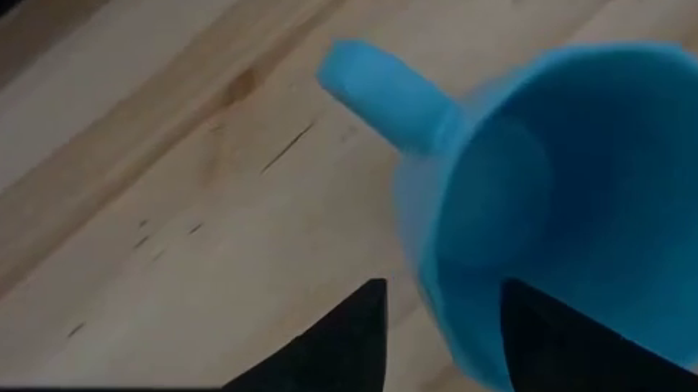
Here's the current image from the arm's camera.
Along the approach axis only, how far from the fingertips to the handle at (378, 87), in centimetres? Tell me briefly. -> About 0.9 centimetres.
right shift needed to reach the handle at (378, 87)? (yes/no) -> no
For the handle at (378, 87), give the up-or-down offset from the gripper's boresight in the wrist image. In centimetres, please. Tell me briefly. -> A correction of 4.9 centimetres up.
